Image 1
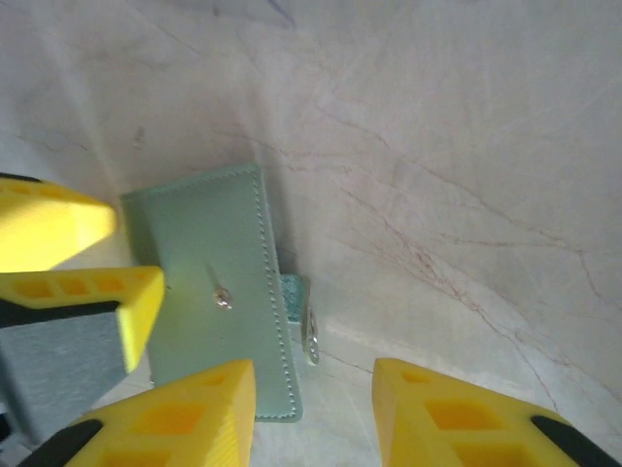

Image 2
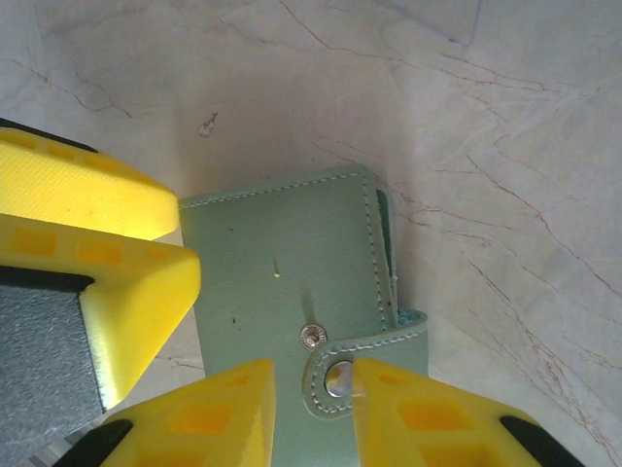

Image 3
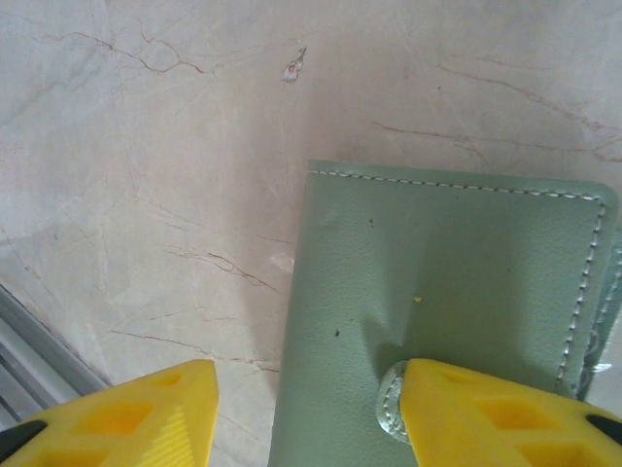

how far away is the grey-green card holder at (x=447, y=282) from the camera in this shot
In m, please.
~0.085 m

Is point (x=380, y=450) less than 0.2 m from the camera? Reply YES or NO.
YES

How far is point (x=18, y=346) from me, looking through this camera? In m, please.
~0.230 m

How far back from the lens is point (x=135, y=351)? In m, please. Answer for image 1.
~0.142 m

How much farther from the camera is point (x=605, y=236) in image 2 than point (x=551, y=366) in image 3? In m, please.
0.031 m

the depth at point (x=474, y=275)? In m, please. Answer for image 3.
~0.082 m

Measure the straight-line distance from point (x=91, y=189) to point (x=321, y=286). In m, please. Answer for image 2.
~0.081 m

